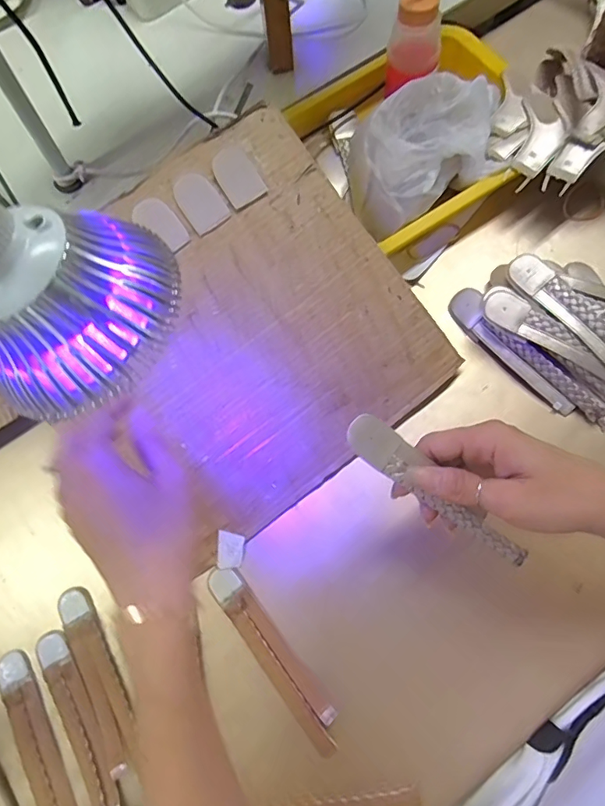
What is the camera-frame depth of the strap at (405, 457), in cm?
31.8
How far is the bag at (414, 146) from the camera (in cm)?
44.9
